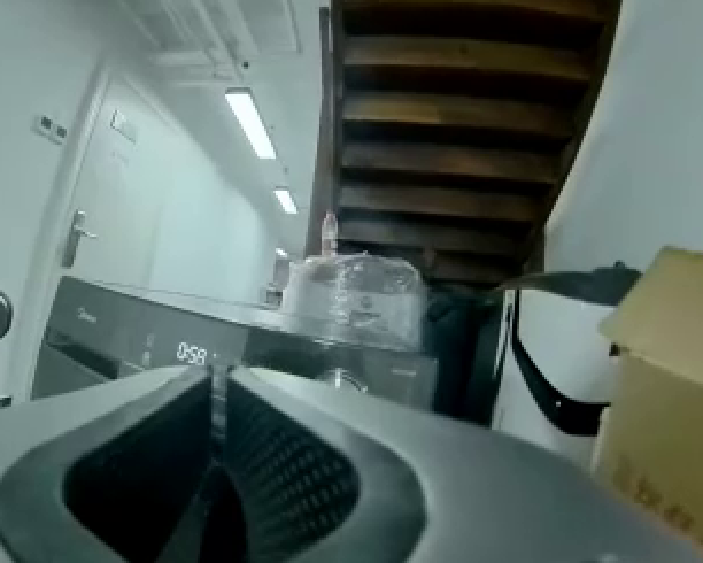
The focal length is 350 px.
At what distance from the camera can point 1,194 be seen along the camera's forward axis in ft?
3.08

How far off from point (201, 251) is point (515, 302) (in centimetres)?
271.7

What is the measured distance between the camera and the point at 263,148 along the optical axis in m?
3.04

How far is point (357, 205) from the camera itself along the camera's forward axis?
2.04 m

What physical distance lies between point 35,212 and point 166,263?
1.36 m

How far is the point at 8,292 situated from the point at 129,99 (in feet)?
4.66

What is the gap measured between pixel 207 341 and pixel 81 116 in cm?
178.7

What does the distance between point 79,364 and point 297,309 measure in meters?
0.94

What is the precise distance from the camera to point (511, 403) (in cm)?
127.7

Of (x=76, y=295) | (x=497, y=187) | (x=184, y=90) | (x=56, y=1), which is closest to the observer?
(x=76, y=295)

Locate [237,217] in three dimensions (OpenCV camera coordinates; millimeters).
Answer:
(-1349, -763, 4016)

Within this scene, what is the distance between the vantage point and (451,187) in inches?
80.32

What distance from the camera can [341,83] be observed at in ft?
4.71

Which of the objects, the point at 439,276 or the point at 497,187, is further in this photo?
the point at 439,276

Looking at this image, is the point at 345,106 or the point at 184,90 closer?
the point at 345,106

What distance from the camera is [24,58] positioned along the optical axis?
0.85 meters

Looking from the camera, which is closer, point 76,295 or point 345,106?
point 76,295

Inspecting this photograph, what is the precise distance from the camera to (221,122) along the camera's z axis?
2.97 m

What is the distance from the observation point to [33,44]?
2.845ft

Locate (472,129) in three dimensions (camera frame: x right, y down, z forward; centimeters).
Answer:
(62.6, -70.2, 166.8)

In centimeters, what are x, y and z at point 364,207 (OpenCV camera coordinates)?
(8.4, -42.1, 205.8)

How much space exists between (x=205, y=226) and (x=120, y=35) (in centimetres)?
198.7

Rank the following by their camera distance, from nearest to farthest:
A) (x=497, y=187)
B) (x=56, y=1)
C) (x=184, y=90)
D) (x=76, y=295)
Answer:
(x=76, y=295), (x=56, y=1), (x=497, y=187), (x=184, y=90)
